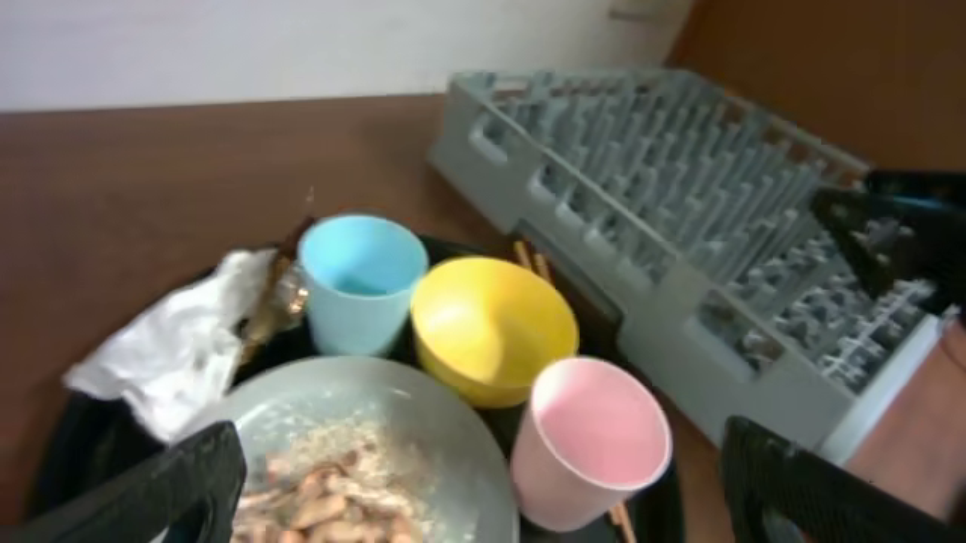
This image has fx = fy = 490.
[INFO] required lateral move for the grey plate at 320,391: left
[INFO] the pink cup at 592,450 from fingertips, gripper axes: right 7.1 cm / down 17.2 cm / forward 16.5 cm
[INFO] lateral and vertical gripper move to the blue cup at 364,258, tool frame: left 8.3 cm / down 6.9 cm
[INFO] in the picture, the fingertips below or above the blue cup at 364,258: below
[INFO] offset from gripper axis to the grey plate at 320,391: left 10.2 cm / down 12.9 cm
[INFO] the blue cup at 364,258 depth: 34.0 cm
